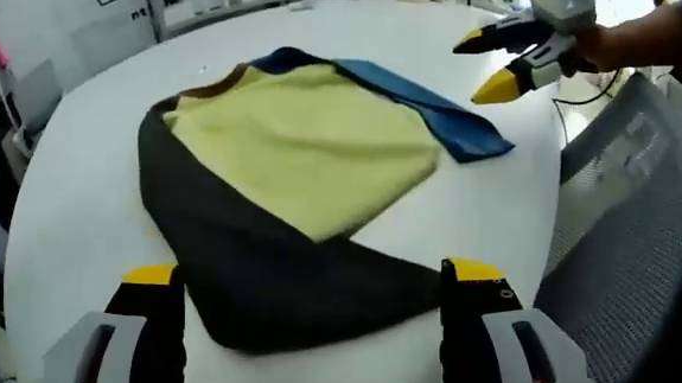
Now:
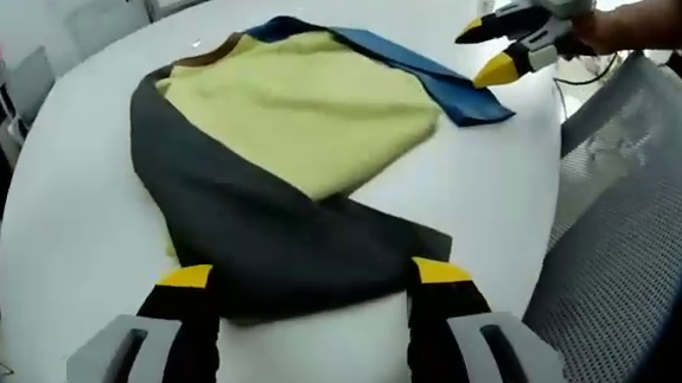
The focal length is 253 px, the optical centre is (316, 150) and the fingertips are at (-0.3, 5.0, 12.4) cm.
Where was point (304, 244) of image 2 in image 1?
[307, 285]
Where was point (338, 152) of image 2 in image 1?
[340, 193]
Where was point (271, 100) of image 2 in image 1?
[275, 137]
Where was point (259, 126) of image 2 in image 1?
[264, 165]
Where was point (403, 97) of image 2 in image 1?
[405, 135]
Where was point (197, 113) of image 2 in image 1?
[203, 149]
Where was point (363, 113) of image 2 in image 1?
[365, 153]
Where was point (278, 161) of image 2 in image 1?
[281, 203]
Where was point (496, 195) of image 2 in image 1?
[493, 231]
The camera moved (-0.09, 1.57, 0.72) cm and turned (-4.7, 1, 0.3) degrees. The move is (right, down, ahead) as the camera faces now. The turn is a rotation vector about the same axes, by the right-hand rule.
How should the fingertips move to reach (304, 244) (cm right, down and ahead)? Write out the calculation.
Same point in image 1: (307, 285)
Lens distortion: too large to triangulate
Estimated depth ≈ 12.5 cm
Right of the camera ≈ -0.6 cm
Down from the camera ≈ 4.9 cm
Offset = (right, down, depth) - fingertips = (-0.6, 4.9, 12.5) - (-0.3, 5.0, 12.4) = (-0.3, -0.1, 0.1) cm
Between the fingers? yes
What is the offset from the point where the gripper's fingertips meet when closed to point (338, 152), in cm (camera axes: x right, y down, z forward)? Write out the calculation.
Same point in image 1: (340, 193)
Lens distortion: small
With the camera's turn undone = (340, 193) rotated by (4.7, -1, -0.3) degrees = (335, 172)
Disparity in y = 172 - 152 = 20 px
Pixels from centre = 172 - 150 = 22 px
Depth = (focal length * move down - pixels from centre * move ahead) / disparity = (253 * 1.57 - 22 * 0.72) / 20 = (397.21 - 15.84) / 20 = 381.37 / 20 = 19.1 cm
Right of the camera = (x - centre x) * depth / focal length = (338 - 316) * 19.1 / 253 = 1.7 cm
Down from the camera = (y - centre y) * depth / focal length = (152 - 150) * 19.1 / 253 = 0.2 cm
Offset = (right, down, depth) - fingertips = (1.7, 0.2, 19.1) - (-0.3, 5.0, 12.4) = (2.0, -4.8, 6.7) cm
Between the fingers? no
